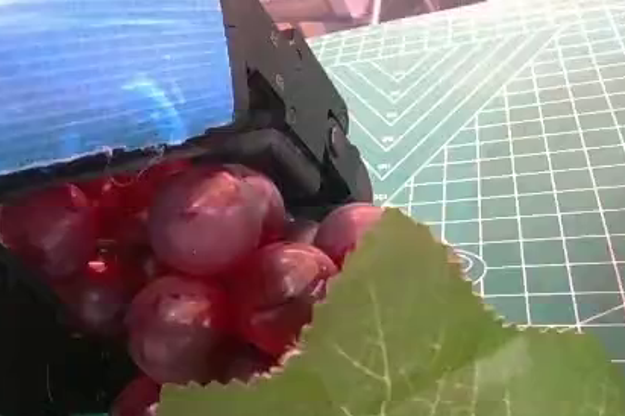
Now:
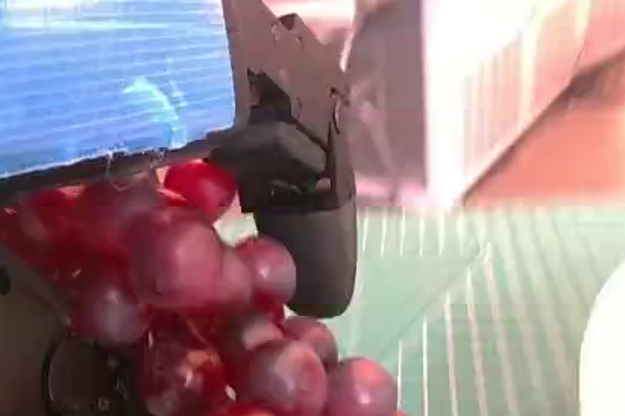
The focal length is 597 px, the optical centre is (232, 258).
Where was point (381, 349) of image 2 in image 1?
[423, 147]
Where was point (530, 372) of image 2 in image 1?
[615, 145]
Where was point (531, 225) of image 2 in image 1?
[612, 4]
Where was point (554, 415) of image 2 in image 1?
out of view
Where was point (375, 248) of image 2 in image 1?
[416, 56]
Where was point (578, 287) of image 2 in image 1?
out of view
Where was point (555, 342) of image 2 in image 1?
out of view
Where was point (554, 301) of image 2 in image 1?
out of view
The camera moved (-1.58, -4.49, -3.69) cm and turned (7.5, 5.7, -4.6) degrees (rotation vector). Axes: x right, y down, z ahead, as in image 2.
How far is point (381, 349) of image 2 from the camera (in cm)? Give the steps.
Same point in image 1: (423, 147)
Lens distortion: small
With the camera's turn undone = (423, 147) rotated by (-7.5, -5.7, 4.6) degrees = (362, 241)
Disparity in y = 241 - 349 = -108 px
Pixels from centre = 241 - 258 = -17 px
Depth = (focal length * move down - pixels from centre * move ahead) / disparity = (597 * (-4.49) - (-17) * (-3.69)) / (-108) = (-2680.53 - 62.73) / (-108) = -2743.26 / (-108) = 25.4 cm
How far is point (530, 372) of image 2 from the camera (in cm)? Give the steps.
Same point in image 1: (615, 145)
Lens distortion: small
With the camera's turn undone = (615, 145) rotated by (-7.5, -5.7, 4.6) degrees = (536, 255)
Disparity in y = 255 - 372 = -117 px
Pixels from centre = 255 - 258 = -3 px
Depth = (focal length * move down - pixels from centre * move ahead) / disparity = (597 * (-4.49) - (-3) * (-3.69)) / (-117) = (-2680.53 - 11.07) / (-117) = -2691.6 / (-117) = 23.0 cm
